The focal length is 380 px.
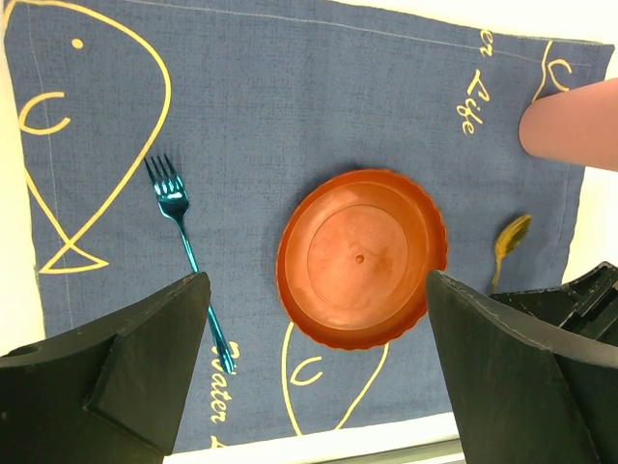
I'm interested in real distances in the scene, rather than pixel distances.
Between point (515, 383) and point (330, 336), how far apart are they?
29.3 centimetres

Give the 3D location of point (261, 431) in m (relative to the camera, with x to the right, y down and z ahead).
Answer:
(-0.054, 0.205, 0.386)

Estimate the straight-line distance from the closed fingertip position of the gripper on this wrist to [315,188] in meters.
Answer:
0.203

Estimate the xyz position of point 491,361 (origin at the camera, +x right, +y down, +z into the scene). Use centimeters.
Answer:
(4.4, 3.2, 9.3)

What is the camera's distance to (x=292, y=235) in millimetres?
342

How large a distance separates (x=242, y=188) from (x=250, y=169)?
0.017 metres

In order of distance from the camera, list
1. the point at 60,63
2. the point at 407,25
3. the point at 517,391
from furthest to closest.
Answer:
1. the point at 407,25
2. the point at 60,63
3. the point at 517,391

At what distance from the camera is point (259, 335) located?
363 mm

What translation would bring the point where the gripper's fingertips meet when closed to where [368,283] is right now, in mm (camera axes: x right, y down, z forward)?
(53, 32, 227)

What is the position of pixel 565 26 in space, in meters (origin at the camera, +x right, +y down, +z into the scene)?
(0.253, -0.207, 0.375)

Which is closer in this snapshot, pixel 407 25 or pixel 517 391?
pixel 517 391

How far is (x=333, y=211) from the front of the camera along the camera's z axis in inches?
13.86

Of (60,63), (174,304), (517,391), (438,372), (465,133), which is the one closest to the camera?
(517,391)

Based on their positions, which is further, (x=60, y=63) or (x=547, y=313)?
(x=547, y=313)

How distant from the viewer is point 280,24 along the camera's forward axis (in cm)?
30.6

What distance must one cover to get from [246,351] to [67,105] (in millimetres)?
257

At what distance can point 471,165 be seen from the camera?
1.245ft

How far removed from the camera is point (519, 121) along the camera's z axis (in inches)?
15.11

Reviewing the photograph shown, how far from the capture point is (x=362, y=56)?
1.076 feet

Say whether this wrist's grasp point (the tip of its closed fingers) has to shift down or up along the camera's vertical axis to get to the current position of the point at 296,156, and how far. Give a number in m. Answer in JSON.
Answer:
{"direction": "up", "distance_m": 0.086}

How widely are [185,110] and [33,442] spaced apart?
11.11 inches

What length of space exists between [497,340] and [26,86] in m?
0.342

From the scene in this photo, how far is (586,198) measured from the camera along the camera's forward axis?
0.429m

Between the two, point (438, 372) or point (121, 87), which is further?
point (438, 372)

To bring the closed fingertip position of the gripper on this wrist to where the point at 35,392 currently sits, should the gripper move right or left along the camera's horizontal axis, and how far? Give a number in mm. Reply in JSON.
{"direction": "left", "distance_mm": 45}

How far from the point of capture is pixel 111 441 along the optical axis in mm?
81

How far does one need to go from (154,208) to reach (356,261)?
0.190m
